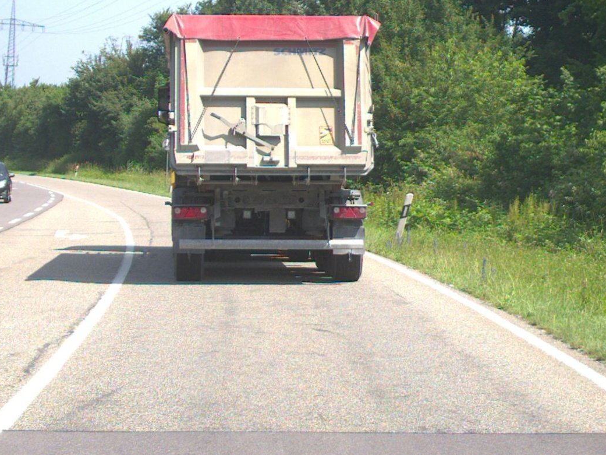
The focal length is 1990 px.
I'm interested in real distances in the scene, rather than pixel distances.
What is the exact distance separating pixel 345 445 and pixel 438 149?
5120 centimetres

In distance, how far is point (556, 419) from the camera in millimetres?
12072

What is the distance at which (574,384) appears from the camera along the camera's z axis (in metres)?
14.1

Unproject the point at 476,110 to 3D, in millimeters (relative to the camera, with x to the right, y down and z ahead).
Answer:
(5522, -3702, 63382)

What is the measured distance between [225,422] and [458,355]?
177 inches

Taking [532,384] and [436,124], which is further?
[436,124]

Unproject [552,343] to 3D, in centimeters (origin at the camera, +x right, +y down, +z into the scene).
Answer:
(215, 99, 1723)

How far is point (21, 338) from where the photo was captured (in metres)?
17.0

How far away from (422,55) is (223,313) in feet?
174

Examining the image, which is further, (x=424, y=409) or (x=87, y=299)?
(x=87, y=299)

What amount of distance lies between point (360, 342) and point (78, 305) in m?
4.86

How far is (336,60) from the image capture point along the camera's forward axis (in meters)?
24.5

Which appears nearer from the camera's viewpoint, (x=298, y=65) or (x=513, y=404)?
(x=513, y=404)

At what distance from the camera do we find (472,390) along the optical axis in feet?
45.1

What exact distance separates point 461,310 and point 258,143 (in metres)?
4.42

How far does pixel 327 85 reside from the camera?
2435 cm

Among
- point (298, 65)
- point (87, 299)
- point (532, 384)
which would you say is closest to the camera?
point (532, 384)

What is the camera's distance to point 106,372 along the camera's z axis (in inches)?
568

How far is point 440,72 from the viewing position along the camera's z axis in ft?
214

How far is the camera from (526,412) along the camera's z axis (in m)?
12.4

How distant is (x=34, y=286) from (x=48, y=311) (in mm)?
4018

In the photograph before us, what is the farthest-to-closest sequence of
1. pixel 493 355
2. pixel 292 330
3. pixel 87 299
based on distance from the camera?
pixel 87 299
pixel 292 330
pixel 493 355

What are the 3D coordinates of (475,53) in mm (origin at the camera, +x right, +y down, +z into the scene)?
(5505, -5506, 63765)
